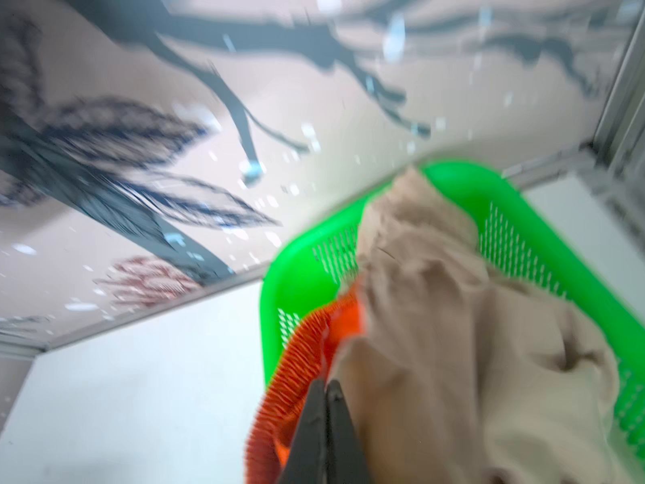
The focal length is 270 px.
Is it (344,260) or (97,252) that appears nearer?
(344,260)

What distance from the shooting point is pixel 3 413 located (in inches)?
25.38

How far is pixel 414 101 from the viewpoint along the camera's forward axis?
0.28 m

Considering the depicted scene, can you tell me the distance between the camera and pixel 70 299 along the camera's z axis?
0.56 meters

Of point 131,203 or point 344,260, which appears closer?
point 344,260

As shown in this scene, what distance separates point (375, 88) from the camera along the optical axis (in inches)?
10.62

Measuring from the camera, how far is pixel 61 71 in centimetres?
24.6

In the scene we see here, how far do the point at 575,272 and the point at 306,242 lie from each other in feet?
0.75

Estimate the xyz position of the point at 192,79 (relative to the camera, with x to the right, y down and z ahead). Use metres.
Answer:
(-0.123, -0.144, 0.256)

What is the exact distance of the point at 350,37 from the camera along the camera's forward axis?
0.765ft

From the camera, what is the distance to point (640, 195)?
0.943ft

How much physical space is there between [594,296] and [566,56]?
0.22 metres

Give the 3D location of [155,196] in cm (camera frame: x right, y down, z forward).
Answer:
(-22.6, -5.8, 37.0)

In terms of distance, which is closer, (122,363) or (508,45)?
(508,45)

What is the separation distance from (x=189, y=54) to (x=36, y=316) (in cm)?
70.3

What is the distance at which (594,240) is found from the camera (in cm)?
26.9

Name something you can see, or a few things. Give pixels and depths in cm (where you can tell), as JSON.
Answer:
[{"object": "beige shorts", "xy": [442, 313]}, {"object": "orange shorts", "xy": [304, 348], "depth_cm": 20.7}, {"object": "basket", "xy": [547, 234], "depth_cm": 19.7}]

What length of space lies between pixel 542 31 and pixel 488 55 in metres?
0.04
